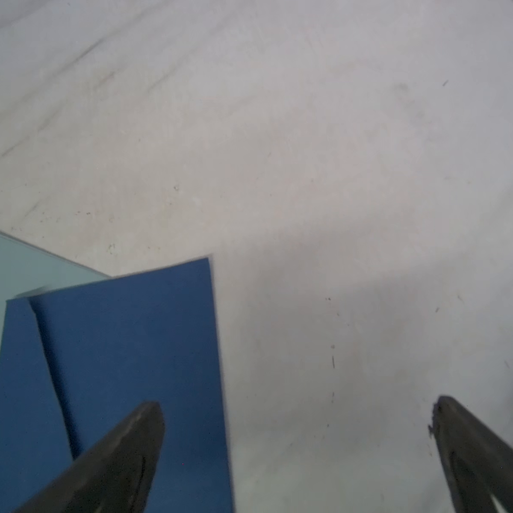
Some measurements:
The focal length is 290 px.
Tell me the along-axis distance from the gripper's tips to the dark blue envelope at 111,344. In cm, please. 4.8cm
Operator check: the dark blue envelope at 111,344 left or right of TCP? Left
